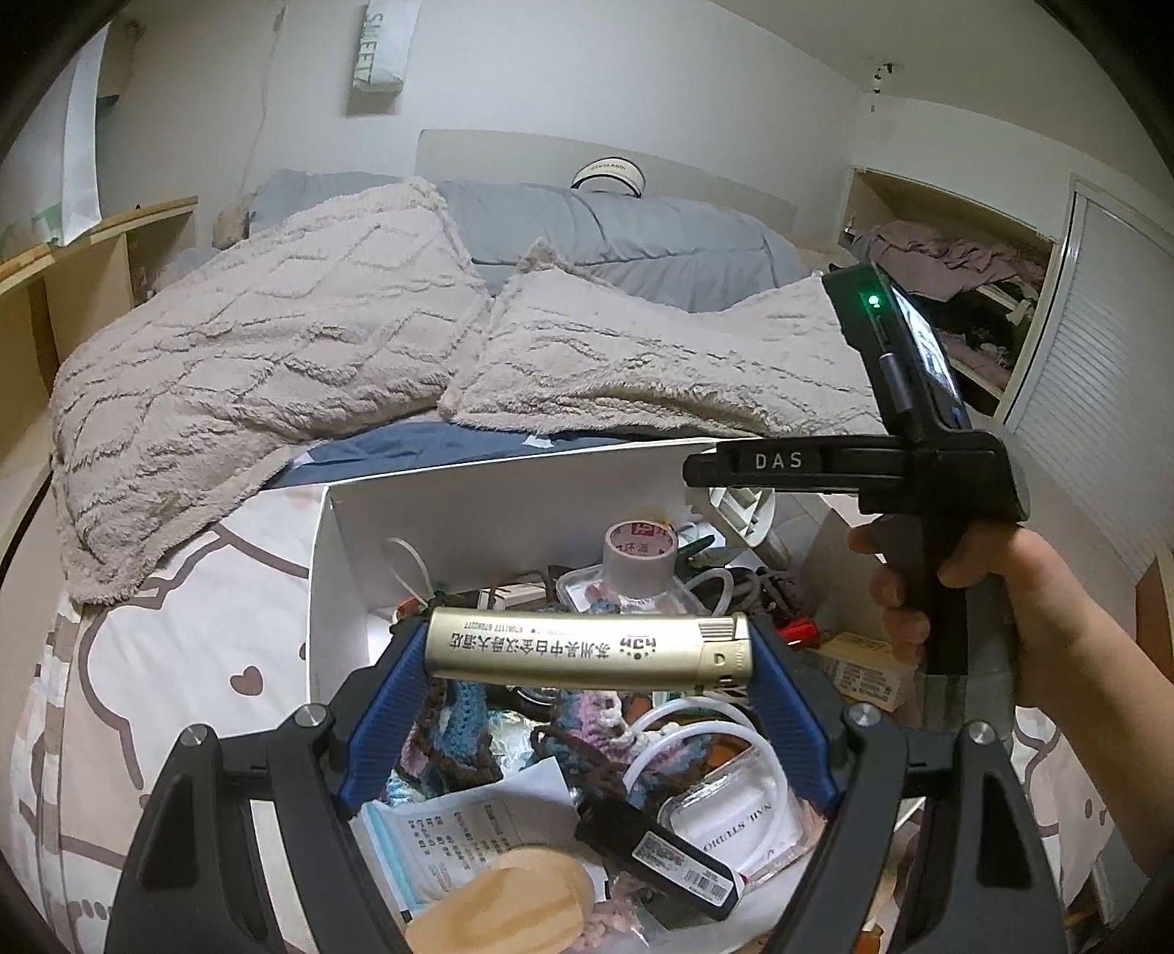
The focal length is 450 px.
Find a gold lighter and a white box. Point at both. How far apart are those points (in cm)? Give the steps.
Gold lighter: at (556, 650), depth ≈ 10.2 cm
White box: at (491, 521), depth ≈ 28.1 cm
Difference across the image ≈ 5.7 cm
Depth difference = 28.1 - 10.2 = 17.9 cm
Total distance = √(difference across the image² + depth difference²) = √(5.7² + 17.9²) = 18.8 cm
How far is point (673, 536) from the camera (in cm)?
26.4
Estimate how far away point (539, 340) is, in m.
0.515
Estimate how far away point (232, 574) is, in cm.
27.5
